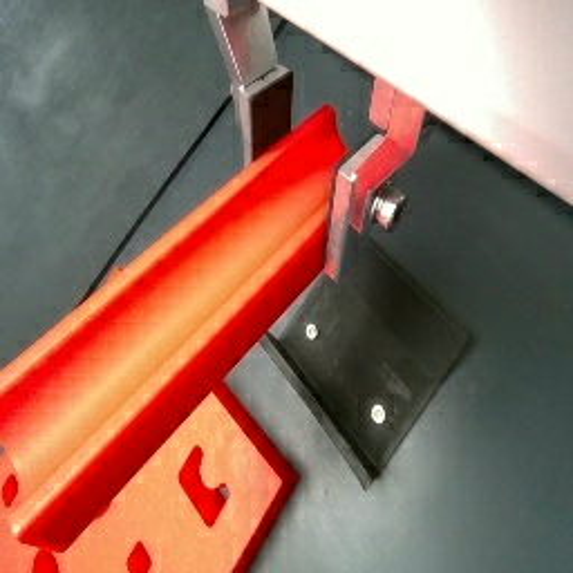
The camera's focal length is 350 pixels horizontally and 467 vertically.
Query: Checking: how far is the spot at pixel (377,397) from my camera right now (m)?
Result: around 0.283 meters
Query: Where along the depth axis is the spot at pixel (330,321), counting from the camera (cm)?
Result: around 31.1 centimeters
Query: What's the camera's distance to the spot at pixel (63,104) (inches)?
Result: around 14.4 inches
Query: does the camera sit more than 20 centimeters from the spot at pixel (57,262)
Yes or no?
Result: yes
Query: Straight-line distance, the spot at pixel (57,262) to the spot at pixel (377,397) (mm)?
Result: around 364 millimeters
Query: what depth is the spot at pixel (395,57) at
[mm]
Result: around 72 millimeters
